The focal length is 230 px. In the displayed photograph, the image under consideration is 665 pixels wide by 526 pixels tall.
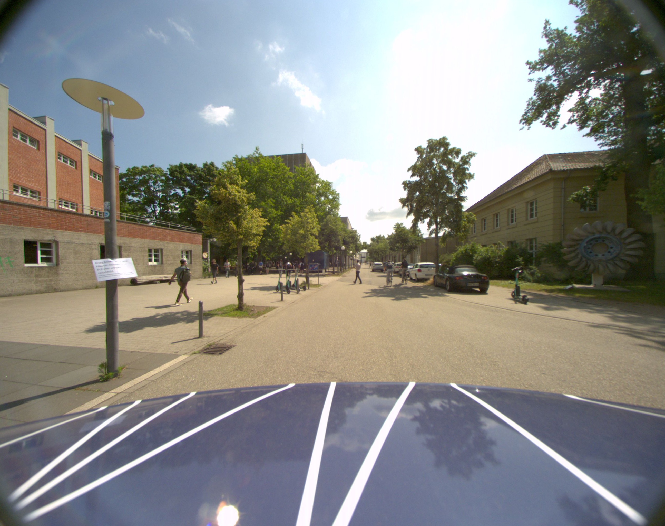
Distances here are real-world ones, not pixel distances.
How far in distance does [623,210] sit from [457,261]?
429 inches

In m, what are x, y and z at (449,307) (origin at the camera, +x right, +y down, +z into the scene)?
(3.97, 1.45, 8.03)

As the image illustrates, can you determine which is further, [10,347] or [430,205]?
[430,205]

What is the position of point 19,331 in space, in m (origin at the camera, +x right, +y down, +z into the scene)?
(-7.66, 1.61, 5.68)

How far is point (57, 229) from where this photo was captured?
37.7 ft

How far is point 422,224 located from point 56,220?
1977 centimetres

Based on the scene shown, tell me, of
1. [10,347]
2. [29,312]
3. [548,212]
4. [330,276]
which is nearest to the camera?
[10,347]

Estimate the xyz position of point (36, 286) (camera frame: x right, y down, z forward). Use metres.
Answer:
(-13.68, 0.97, 10.75)

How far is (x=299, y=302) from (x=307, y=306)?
106 centimetres

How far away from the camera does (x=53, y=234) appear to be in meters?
11.3

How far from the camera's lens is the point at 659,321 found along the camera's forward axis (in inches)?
234

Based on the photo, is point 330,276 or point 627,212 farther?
point 330,276

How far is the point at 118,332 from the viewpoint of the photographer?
572cm

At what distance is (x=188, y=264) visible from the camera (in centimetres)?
2023

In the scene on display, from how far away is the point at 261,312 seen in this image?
8358mm

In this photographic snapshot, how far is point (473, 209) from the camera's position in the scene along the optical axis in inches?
1104

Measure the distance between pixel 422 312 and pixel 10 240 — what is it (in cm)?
1702

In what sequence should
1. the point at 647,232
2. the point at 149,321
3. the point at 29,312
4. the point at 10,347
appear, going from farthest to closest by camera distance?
the point at 647,232 > the point at 29,312 > the point at 149,321 > the point at 10,347

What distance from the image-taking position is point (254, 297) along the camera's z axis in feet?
37.8

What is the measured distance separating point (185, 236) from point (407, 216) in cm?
1794

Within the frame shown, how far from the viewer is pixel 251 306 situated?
9269 millimetres

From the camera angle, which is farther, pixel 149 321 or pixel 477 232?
pixel 477 232

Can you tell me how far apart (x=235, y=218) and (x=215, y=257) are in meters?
28.4
